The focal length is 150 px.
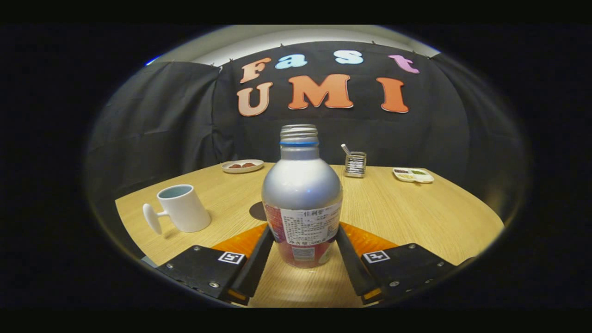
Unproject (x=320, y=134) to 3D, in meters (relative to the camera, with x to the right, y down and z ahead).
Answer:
(0.119, -0.264, 0.879)

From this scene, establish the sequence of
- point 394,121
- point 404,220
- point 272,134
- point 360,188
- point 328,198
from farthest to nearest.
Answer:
point 272,134
point 394,121
point 360,188
point 404,220
point 328,198

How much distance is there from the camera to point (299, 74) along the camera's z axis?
77.6cm

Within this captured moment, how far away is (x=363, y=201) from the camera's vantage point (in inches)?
13.63

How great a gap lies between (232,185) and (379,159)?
79.6 cm

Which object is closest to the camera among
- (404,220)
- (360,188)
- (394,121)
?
(404,220)

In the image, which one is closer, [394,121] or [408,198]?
[408,198]

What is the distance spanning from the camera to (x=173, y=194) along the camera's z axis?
213mm

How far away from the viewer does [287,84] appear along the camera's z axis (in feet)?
2.70

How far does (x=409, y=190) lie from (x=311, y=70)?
91.6 centimetres

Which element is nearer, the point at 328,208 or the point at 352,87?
the point at 328,208

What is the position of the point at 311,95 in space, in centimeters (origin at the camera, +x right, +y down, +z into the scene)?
(7.0, -53.7, 80.7)

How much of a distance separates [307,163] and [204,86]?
1.27 meters

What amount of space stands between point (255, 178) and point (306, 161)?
47.7 centimetres

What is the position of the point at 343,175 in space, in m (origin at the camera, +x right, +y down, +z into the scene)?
(0.173, 0.013, 0.587)

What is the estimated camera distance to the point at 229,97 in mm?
918

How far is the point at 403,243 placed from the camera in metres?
0.17

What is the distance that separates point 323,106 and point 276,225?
0.87 m

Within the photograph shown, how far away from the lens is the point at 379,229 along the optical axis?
0.742 feet

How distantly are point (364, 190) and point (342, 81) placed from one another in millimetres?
750

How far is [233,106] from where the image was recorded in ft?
3.14

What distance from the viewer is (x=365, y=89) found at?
2.300 ft
